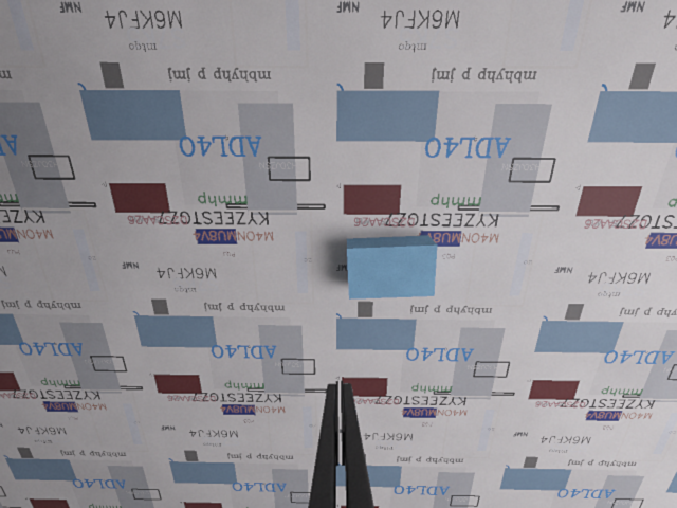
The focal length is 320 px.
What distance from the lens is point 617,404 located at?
0.870 feet

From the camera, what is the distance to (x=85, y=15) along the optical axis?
17.9 centimetres

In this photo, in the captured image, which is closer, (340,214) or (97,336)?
(340,214)

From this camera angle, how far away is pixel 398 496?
0.31 m

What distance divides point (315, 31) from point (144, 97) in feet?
0.36

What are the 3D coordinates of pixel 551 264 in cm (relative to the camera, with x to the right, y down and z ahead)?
(14.9, 0.7, 22.4)

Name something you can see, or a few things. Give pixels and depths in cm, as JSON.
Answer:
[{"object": "block", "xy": [391, 267], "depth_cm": 20.4}]

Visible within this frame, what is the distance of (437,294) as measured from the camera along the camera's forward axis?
0.767 ft

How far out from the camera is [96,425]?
0.28 metres

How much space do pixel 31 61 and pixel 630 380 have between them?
1.547 feet

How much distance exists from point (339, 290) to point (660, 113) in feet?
0.74

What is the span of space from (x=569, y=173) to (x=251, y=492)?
0.38m

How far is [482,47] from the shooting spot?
0.18 meters

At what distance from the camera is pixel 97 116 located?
7.74 inches

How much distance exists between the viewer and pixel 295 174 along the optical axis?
0.21 meters

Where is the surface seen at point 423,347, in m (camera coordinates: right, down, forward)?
(0.066, 0.073, 0.249)

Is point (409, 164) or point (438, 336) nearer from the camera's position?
point (409, 164)

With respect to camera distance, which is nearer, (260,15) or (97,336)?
(260,15)
